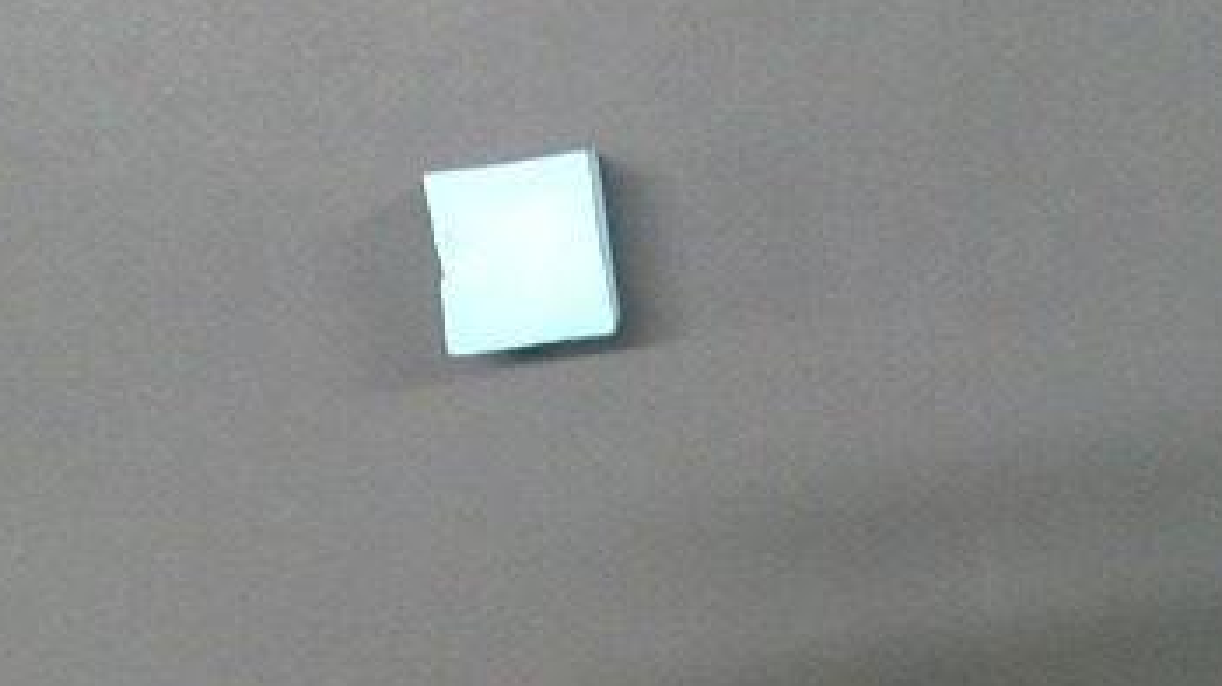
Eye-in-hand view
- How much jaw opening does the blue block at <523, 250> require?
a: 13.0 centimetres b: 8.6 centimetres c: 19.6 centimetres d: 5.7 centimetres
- d
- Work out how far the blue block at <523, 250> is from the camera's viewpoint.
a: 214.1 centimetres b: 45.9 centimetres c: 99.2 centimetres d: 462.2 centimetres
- b
